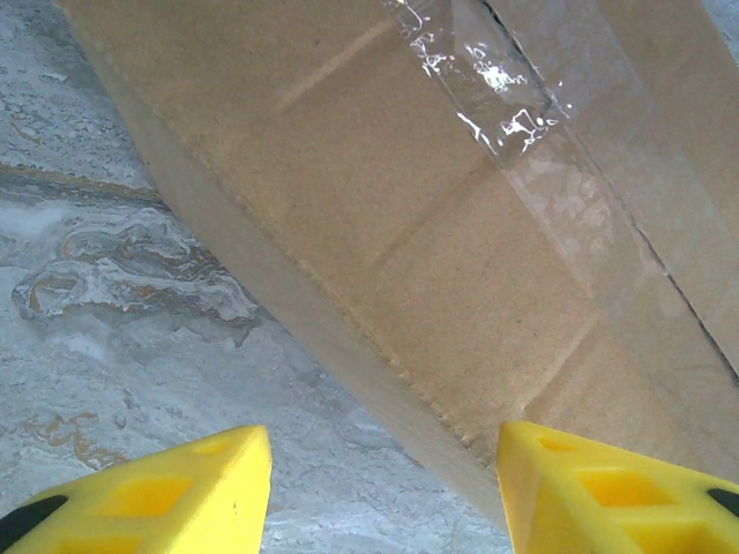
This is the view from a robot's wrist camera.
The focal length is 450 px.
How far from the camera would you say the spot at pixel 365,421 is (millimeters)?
257 millimeters
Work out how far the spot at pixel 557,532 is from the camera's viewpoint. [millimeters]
64 millimeters
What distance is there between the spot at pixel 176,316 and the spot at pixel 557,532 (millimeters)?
203 millimeters
